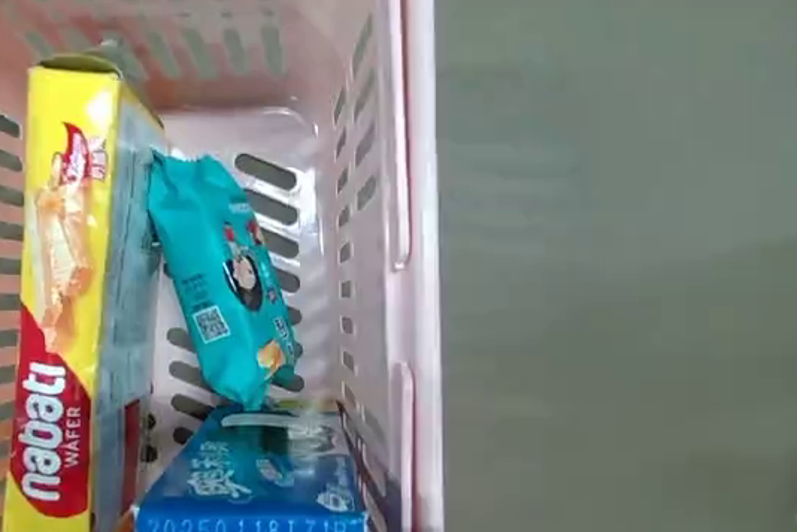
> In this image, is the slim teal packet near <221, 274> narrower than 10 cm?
Yes.
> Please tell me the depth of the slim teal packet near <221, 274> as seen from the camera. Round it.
26 cm.
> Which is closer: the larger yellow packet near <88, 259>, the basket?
The larger yellow packet.
